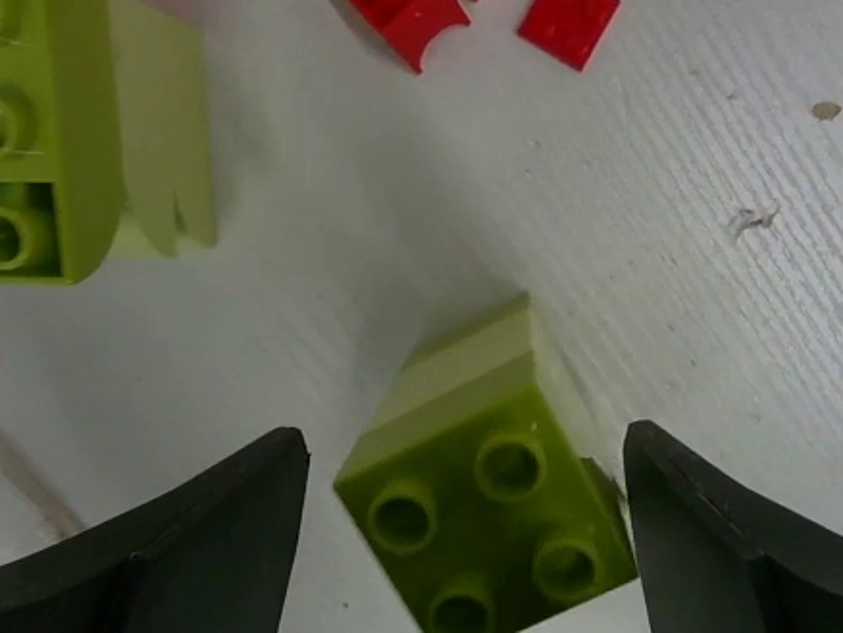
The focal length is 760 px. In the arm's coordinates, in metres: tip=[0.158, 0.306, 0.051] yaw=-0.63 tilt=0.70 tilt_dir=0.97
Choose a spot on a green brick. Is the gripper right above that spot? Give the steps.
Green brick: at (487, 530)
Going straight down, the gripper lands at: (463, 440)
Offset right in the picture ≈ 0.005 m
Offset up in the picture ≈ 0.003 m
Picture right, in the arm's axes = (cos(yaw), sin(yaw)) = (cos(-0.63), sin(-0.63)) = (0.808, -0.589)
Picture up, in the arm's axes = (-sin(yaw), cos(yaw)) = (0.589, 0.808)
Move = offset right × picture right + offset up × picture up = 0.005 × (0.808, -0.589) + 0.003 × (0.589, 0.808) = (0.006, -0.001) m
Target = tip + move = (0.158, 0.306) + (0.006, -0.001) = (0.164, 0.305) m
Distance to move = √(0.006² + (-0.001)²) = 0.006 m
Lined up (within 0.02 m)? 0.006 < 0.02, so yes
